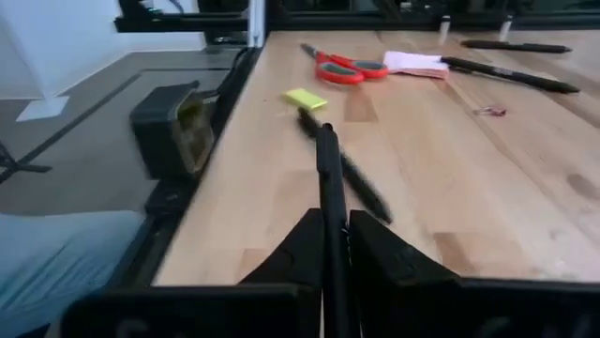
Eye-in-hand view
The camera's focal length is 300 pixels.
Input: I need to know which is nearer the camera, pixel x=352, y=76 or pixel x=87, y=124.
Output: pixel x=352, y=76
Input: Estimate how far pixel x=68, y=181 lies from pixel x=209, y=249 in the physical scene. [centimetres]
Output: 179.7
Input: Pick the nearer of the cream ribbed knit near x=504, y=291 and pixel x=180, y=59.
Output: not visible
